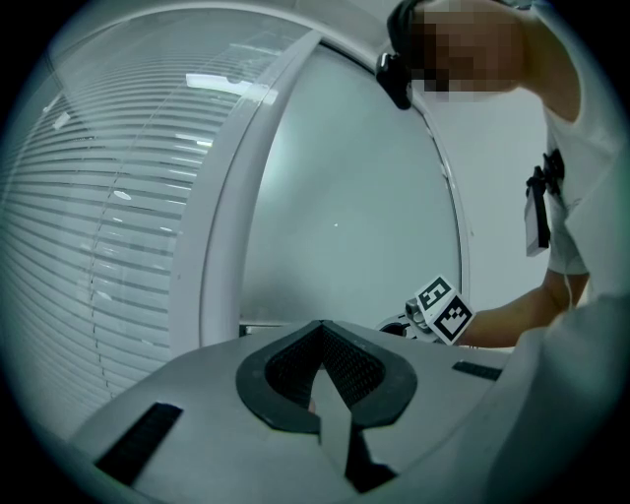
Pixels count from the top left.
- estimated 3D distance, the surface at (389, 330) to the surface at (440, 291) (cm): 12
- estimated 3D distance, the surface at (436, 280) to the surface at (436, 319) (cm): 9
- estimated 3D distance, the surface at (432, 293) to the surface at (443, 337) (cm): 7
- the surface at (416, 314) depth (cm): 21
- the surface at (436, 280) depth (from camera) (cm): 22
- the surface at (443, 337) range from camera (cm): 15
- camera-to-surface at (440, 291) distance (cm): 19
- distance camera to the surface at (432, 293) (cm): 20
